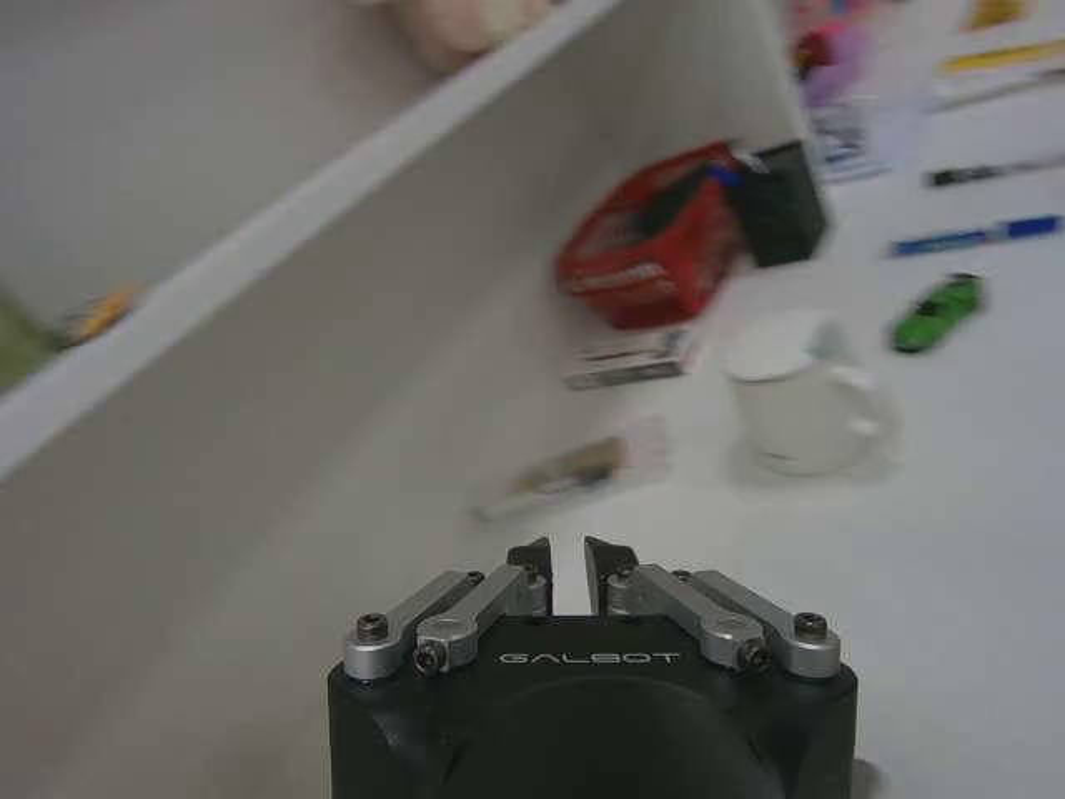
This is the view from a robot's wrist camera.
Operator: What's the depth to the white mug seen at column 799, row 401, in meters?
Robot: Around 0.44 m
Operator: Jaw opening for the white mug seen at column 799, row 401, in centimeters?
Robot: Around 9 cm
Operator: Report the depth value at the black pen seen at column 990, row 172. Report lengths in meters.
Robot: Around 0.66 m
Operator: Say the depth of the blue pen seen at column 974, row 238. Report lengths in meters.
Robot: Around 0.58 m
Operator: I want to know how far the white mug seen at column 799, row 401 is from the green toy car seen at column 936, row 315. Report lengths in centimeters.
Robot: Around 17 cm
